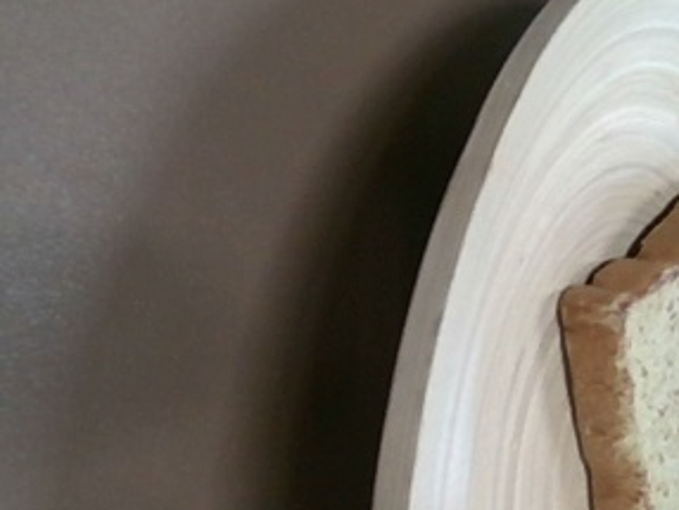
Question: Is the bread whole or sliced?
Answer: The bread is sliced.

Question: Give me the range from the camera to the plate at pixel (x=608, y=176). Report lengths in cm. Reply in plain English.
Answer: The plate at pixel (x=608, y=176) lies at roughly 25.4cm from the camera.

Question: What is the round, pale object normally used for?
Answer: Holding or serving food

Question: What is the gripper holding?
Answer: No gripper is visible in the photo, so nothing can be seen being held.

